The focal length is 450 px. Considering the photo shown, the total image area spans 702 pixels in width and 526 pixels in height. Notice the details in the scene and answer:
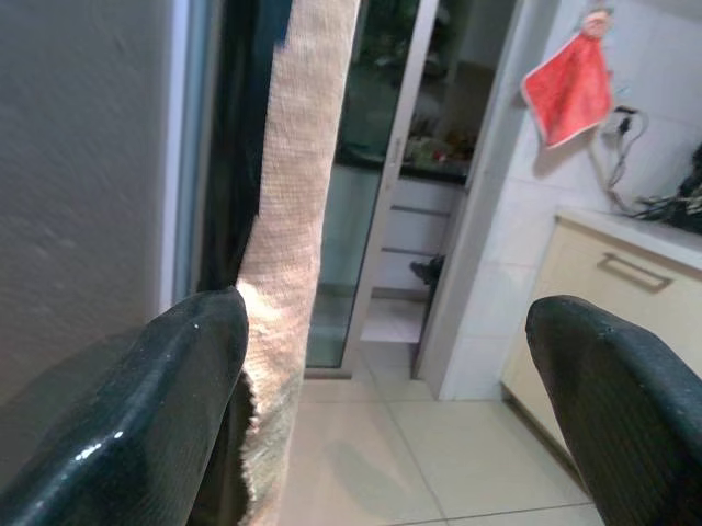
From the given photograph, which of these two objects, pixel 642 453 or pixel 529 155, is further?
pixel 529 155

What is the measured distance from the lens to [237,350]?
92mm

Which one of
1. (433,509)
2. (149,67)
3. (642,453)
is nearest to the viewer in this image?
(642,453)

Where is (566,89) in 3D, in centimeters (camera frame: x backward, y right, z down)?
(-108.3, 52.0, -42.8)

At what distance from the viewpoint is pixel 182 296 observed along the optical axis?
0.356 ft

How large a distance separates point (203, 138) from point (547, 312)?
84 millimetres

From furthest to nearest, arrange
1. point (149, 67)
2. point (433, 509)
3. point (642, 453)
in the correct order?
point (433, 509), point (149, 67), point (642, 453)

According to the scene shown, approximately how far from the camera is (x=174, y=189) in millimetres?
99

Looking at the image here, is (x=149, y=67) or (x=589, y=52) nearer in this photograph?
(x=149, y=67)

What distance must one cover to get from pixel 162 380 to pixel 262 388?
5.2 centimetres

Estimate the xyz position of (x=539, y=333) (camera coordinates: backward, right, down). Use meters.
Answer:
(-0.098, 0.041, 0.015)

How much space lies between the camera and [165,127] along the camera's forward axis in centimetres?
9.5

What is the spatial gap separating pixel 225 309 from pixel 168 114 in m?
0.044

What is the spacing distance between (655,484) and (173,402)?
0.226 ft

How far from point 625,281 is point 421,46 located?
0.751m

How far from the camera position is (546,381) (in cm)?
9.4

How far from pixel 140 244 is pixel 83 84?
0.036m

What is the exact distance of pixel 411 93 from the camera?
1108 mm

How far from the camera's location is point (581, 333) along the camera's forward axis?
0.082 metres

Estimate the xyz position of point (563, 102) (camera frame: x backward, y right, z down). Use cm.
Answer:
(-109.1, 51.6, -39.9)

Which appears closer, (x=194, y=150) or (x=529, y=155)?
(x=194, y=150)

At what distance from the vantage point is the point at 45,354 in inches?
3.94

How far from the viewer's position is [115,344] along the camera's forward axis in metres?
0.103
